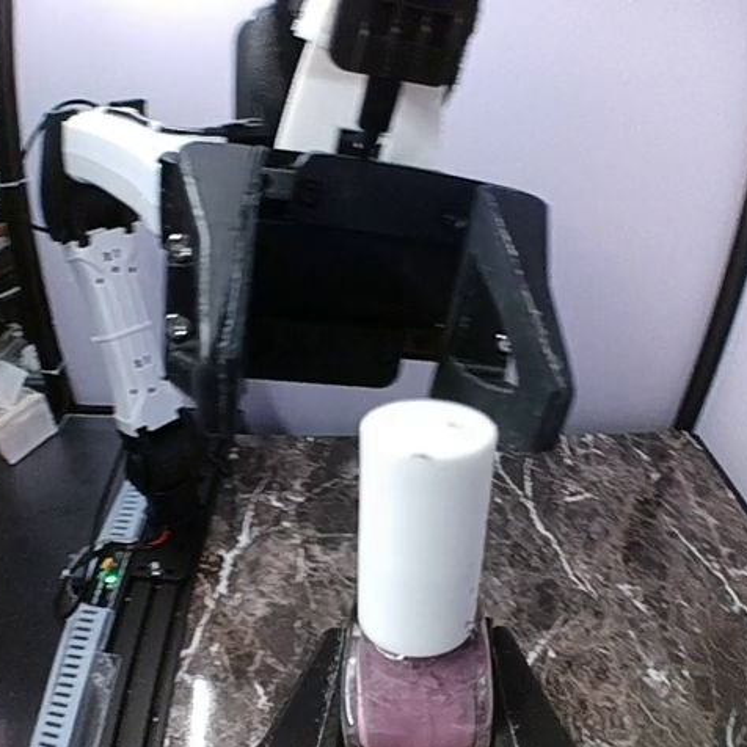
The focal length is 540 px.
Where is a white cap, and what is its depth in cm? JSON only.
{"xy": [426, 451], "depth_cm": 5.7}
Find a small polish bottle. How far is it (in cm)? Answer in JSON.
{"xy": [416, 678], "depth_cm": 6.6}
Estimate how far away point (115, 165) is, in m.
0.31
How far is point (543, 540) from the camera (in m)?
0.60
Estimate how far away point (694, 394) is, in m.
0.81
